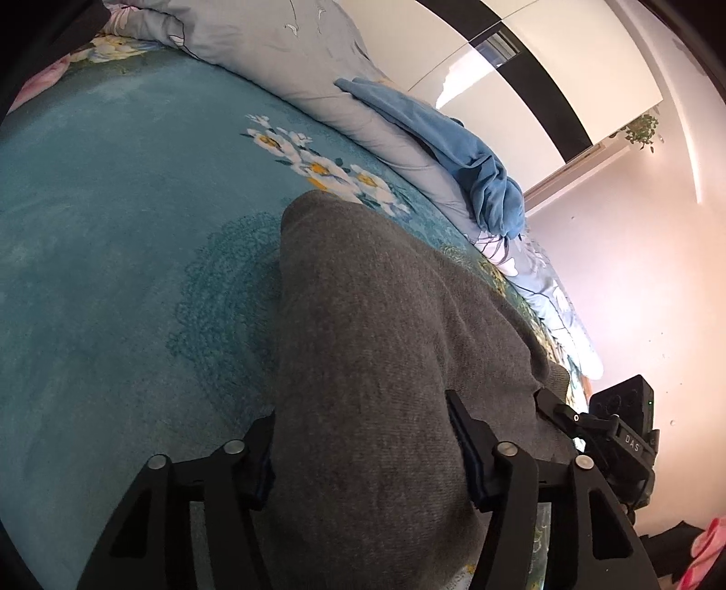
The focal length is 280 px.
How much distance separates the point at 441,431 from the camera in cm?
8.2

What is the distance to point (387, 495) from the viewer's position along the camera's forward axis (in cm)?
6.4

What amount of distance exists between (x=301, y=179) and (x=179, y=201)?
5.07 inches

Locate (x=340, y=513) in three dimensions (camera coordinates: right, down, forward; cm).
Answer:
(-0.7, 5.1, 6.1)

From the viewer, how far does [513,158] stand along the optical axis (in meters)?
1.411

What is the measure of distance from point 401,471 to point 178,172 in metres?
0.226

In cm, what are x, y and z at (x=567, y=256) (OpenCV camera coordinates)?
(202.5, -63.8, 225.6)

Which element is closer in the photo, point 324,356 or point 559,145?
point 324,356

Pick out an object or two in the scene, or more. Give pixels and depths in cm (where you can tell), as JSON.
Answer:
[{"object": "bed", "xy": [113, 272]}, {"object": "grey sweater", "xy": [363, 317], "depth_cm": 9.5}, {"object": "rolled grey quilt", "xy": [282, 59]}, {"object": "loose blue garment", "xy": [453, 150], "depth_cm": 40.2}]

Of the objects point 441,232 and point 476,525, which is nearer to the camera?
point 476,525

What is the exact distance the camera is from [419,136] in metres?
0.389

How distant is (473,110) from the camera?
1.231m

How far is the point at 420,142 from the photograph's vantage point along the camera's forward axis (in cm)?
40.5

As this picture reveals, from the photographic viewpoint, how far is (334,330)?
0.092 meters

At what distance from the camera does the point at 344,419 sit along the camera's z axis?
0.075 metres

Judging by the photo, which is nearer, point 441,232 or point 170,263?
point 170,263

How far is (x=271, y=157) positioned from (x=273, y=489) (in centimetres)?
27.2

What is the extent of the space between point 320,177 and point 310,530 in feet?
0.963
